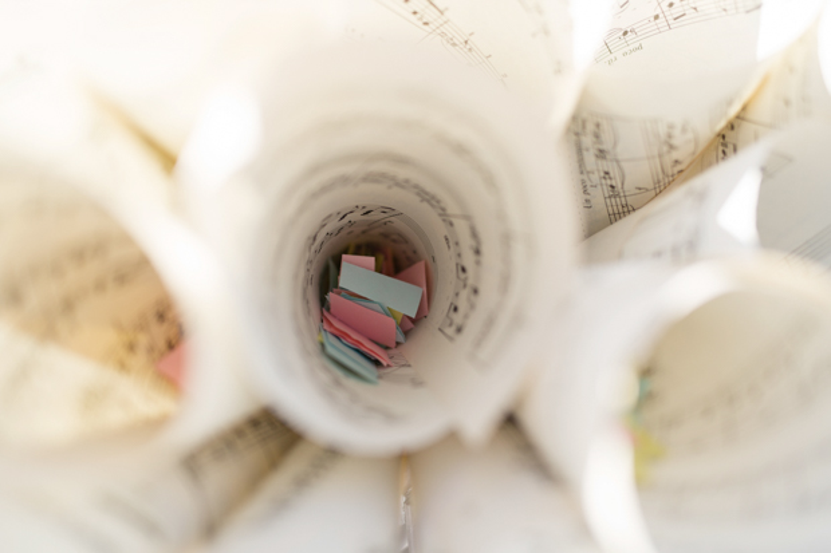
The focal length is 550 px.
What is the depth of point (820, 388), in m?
0.135
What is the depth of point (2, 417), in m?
0.126
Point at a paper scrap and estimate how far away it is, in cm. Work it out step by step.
Pixel: (381, 288)
Opposite edges: (341, 272), (418, 303)
Size in the image = sqrt((418 - 341)^2 + (303 - 272)^2) = 83 px
True size: about 3.0 cm
Depth = focal length * true size / size in the image = 550 * 3.0 / 83 = 19.9 cm
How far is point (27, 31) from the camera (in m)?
0.130
